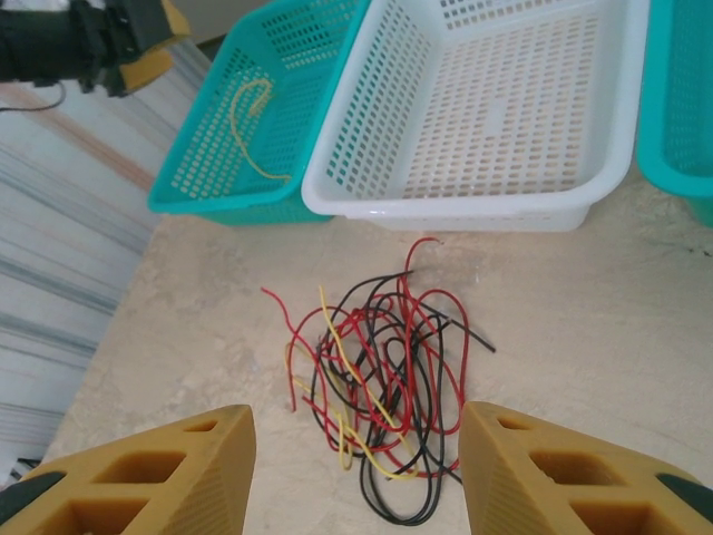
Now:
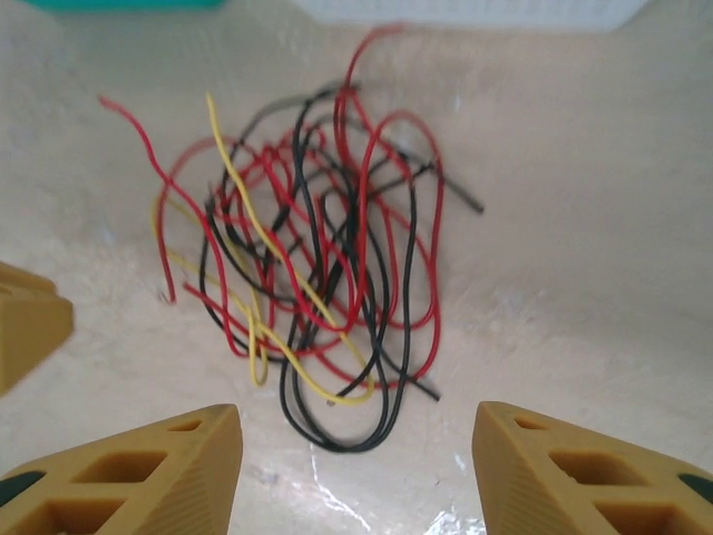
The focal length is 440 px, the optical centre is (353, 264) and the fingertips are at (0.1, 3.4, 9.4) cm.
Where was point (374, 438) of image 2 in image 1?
[423, 514]
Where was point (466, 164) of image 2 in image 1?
[483, 319]
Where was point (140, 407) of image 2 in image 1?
[269, 488]
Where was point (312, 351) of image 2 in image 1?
[382, 448]
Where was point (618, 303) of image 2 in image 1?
[591, 416]
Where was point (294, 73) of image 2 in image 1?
[374, 261]
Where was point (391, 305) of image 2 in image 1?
[433, 416]
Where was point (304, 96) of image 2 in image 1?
[380, 277]
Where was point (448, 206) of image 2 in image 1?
[472, 348]
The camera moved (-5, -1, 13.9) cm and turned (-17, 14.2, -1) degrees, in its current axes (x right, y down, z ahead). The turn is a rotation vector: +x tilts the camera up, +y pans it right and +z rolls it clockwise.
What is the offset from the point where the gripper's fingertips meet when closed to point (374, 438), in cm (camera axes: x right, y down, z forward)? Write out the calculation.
Same point in image 1: (423, 514)
Lens distortion: small
Corrected for the turn = (423, 514) rotated by (17, -14.2, 1) degrees = (308, 361)
Disparity in y = 361 - 438 = -77 px
Pixels from centre = 361 - 264 = 97 px
Depth = (focal length * move down - pixels from centre * move ahead) / disparity = (440 * (-1) - 97 * 13.9) / (-77) = (-440 - 1348.3) / (-77) = -1788.3 / (-77) = 23.2 cm
Right of the camera = (x - centre x) * depth / focal length = (374 - 353) * 23.2 / 440 = 1.1 cm
Down from the camera = (y - centre y) * depth / focal length = (438 - 264) * 23.2 / 440 = 9.2 cm
From the fingertips = (right, down, depth) - fingertips = (1.1, 9.2, 23.2) - (0.1, 3.4, 9.4) = (1.0, 5.8, 13.8) cm
Between the fingers? no
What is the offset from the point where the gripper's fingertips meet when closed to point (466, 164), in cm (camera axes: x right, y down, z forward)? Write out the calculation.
Same point in image 1: (483, 319)
Lens distortion: small
Corrected for the turn = (483, 319) rotated by (17, -14.2, 1) degrees = (370, 188)
Disparity in x = 370 - 466 = -96 px
Pixels from centre = 370 - 353 = 17 px
Depth = (focal length * move right - pixels from centre * move ahead) / disparity = (440 * (-5) - 17 * 13.9) / (-96) = (-2200 - 236.3) / (-96) = -2436.3 / (-96) = 25.4 cm
Right of the camera = (x - centre x) * depth / focal length = (466 - 353) * 25.4 / 440 = 6.5 cm
Down from the camera = (y - centre y) * depth / focal length = (164 - 264) * 25.4 / 440 = -5.8 cm
From the fingertips = (right, down, depth) - fingertips = (6.5, -5.8, 25.4) - (0.1, 3.4, 9.4) = (6.4, -9.2, 16.0) cm
Between the fingers? no
